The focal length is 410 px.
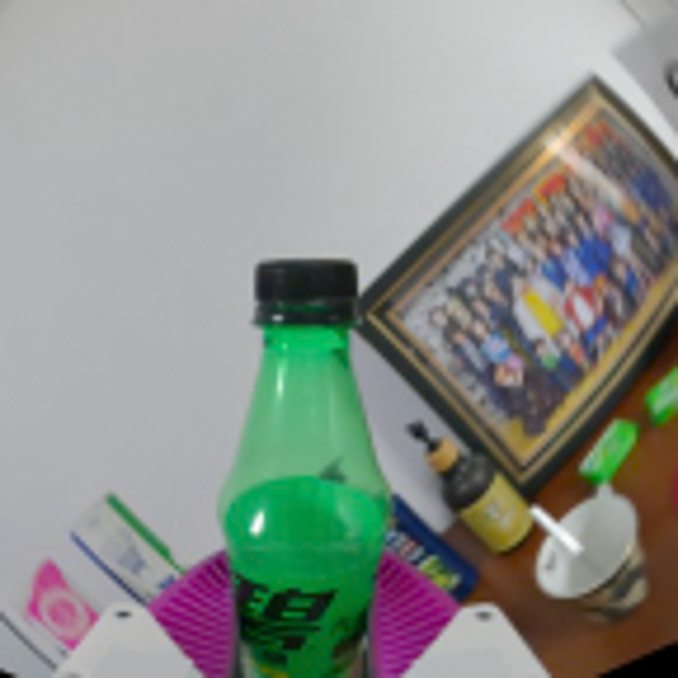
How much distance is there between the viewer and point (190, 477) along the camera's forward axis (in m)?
0.598

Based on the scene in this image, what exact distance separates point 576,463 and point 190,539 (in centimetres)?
61.3

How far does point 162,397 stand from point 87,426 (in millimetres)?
166

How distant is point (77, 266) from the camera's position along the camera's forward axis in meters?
0.577

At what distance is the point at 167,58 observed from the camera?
548 millimetres

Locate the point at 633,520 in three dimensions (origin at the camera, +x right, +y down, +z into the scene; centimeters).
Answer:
(23.1, 12.7, 22.9)

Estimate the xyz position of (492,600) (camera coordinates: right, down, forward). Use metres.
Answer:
(0.185, 0.293, 0.381)

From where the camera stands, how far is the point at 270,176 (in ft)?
1.858

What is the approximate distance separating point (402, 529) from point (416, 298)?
286 mm

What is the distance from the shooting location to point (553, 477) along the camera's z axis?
0.479m

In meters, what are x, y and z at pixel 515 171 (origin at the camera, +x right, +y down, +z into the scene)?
(0.245, -0.236, 0.499)

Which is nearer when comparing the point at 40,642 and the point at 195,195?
the point at 195,195

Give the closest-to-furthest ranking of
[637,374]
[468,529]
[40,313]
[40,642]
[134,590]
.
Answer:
[134,590], [637,374], [468,529], [40,313], [40,642]

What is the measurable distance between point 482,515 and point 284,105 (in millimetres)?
622

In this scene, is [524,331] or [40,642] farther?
[40,642]

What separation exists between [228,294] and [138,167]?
269 millimetres

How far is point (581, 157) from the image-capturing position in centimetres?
49.3

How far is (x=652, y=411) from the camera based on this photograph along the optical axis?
0.380 meters

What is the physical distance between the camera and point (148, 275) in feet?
1.897

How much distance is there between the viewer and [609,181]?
0.484 meters

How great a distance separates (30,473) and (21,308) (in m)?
0.326

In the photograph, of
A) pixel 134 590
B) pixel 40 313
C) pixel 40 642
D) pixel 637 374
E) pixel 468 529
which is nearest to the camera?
pixel 134 590

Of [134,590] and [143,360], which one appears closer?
[134,590]
